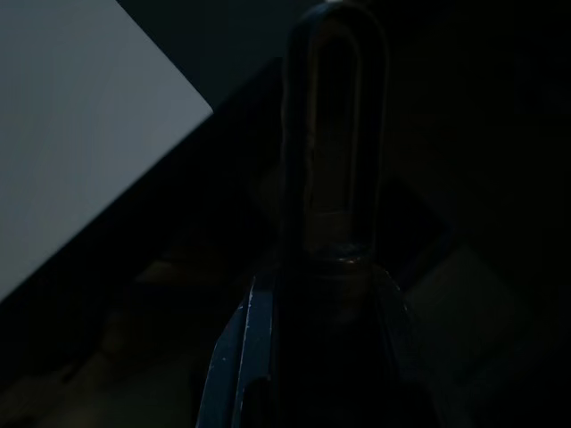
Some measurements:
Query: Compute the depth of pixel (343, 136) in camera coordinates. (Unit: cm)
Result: approximately 7 centimetres
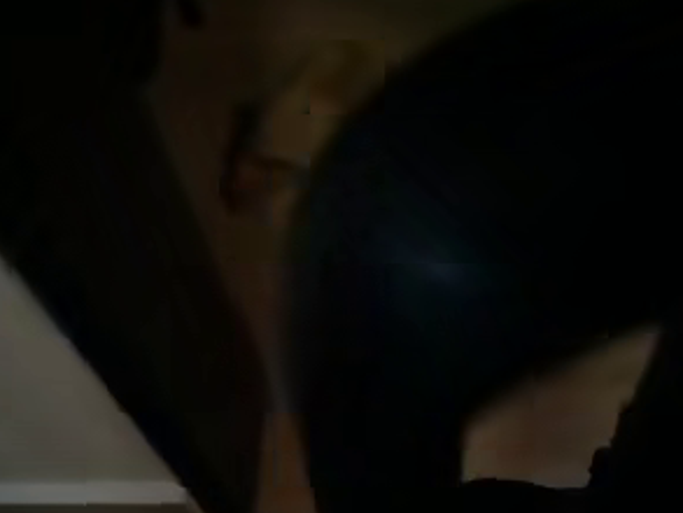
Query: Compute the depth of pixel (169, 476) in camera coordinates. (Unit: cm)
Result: approximately 76 centimetres
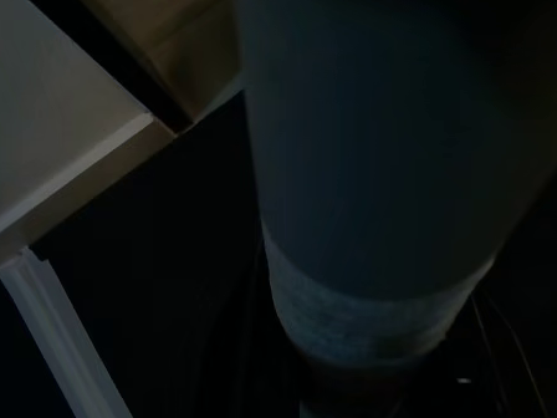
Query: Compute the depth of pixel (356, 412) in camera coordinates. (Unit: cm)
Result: approximately 8 centimetres
